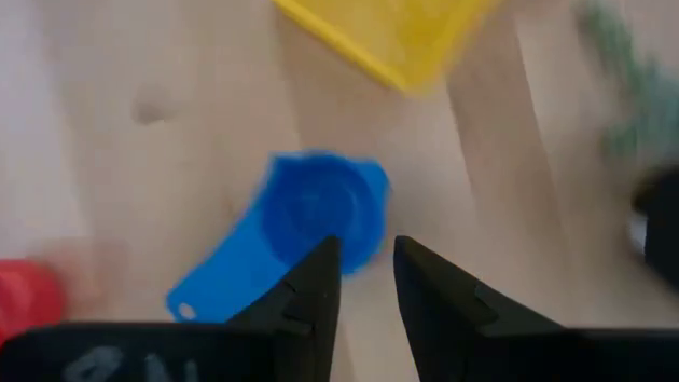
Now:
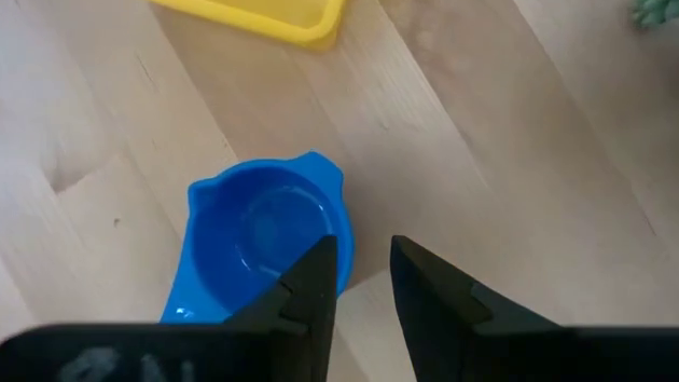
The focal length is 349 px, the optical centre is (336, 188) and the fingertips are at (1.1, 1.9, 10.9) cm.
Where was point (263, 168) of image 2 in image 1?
[335, 164]
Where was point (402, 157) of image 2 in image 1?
[425, 184]
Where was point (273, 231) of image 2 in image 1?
[320, 208]
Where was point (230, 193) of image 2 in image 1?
[303, 170]
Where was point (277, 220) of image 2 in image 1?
[324, 201]
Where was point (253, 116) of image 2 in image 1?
[324, 120]
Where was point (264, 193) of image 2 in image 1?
[325, 178]
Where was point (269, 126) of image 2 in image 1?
[334, 132]
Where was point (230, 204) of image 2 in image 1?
[295, 179]
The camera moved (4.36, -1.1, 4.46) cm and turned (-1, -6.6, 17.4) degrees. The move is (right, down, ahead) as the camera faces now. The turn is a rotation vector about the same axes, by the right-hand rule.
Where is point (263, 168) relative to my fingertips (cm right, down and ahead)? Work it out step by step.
Same point in image 1: (335, 164)
Lens distortion: small
With the camera's turn undone = (335, 164) rotated by (1, 6.6, -17.4) degrees = (367, 153)
Shift in x = 367 - 263 = 104 px
Pixels from centre = 367 - 336 = 31 px
Depth = (focal length · move right - pixels from centre · move ahead) / shift = (349 · 4.36 - 31 · 4.46) / 104 = (1521.64 - 138.26) / 104 = 1383.38 / 104 = 13.3 cm
Right of the camera = (x - centre x) · depth / focal length = (263 - 336) · 13.3 / 349 = -2.8 cm
Down from the camera = (y - centre y) · depth / focal length = (168 - 188) · 13.3 / 349 = -0.8 cm
Offset = (right, down, depth) - fingertips = (-2.8, -0.8, 13.3) - (1.1, 1.9, 10.9) = (-3.9, -2.7, 2.4) cm
Would closing now pinch that exact spot? no
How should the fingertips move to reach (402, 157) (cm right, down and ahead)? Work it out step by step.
Same point in image 1: (425, 184)
Lens distortion: small
With the camera's turn undone = (425, 184) rotated by (1, 6.6, -17.4) degrees = (462, 144)
Shift in x = 462 - 402 = 60 px
Pixels from centre = 462 - 336 = 126 px
Depth = (focal length · move right - pixels from centre · move ahead) / shift = (349 · 4.36 - 126 · 4.46) / 60 = (1521.64 - 561.96) / 60 = 959.68 / 60 = 16.0 cm
Right of the camera = (x - centre x) · depth / focal length = (402 - 336) · 16.0 / 349 = 3.0 cm
Down from the camera = (y - centre y) · depth / focal length = (157 - 188) · 16.0 / 349 = -1.4 cm
Offset = (right, down, depth) - fingertips = (3.0, -1.4, 16.0) - (1.1, 1.9, 10.9) = (1.9, -3.3, 5.1) cm
Would closing now pinch that exact spot? no
